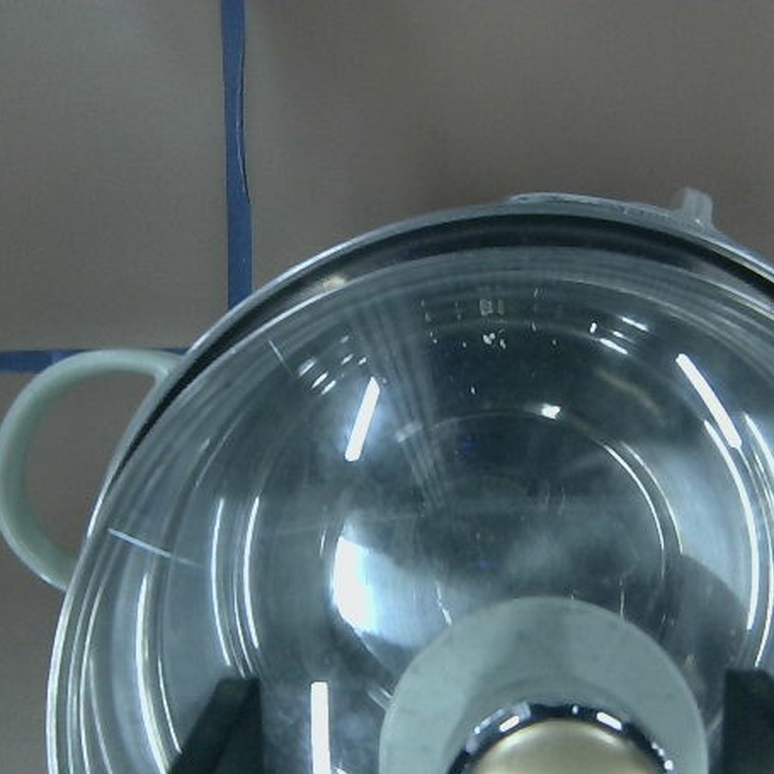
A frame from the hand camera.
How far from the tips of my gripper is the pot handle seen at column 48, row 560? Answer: 12.9 centimetres
